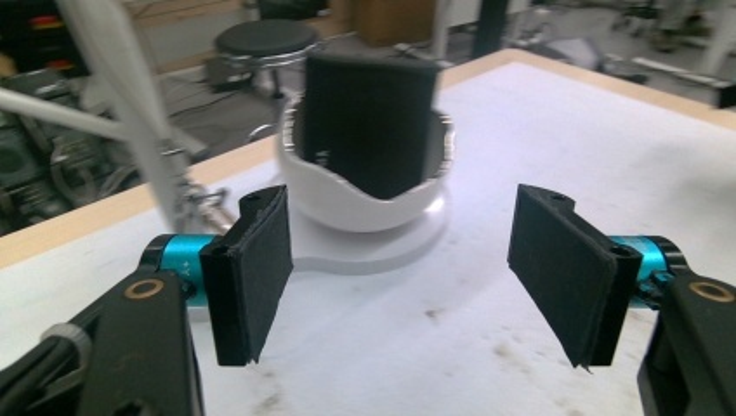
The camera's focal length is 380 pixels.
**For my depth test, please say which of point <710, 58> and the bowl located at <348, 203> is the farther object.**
point <710, 58>

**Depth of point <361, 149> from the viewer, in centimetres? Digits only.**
28.0

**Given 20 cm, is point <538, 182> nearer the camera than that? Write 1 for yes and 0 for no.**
0

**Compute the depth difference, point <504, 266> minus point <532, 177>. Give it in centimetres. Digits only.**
-9.3

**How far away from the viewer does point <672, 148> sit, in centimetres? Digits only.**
44.3

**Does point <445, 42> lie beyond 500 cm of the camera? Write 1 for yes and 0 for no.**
0

